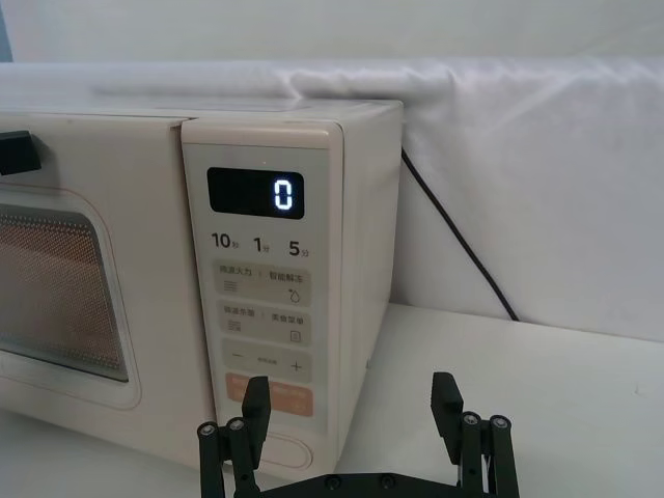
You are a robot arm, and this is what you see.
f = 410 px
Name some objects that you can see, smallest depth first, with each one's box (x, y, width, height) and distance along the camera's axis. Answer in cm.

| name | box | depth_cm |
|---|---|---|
| white microwave oven | [0, 101, 403, 378] | 24.2 |
| white cloth | [0, 59, 664, 282] | 42.6 |

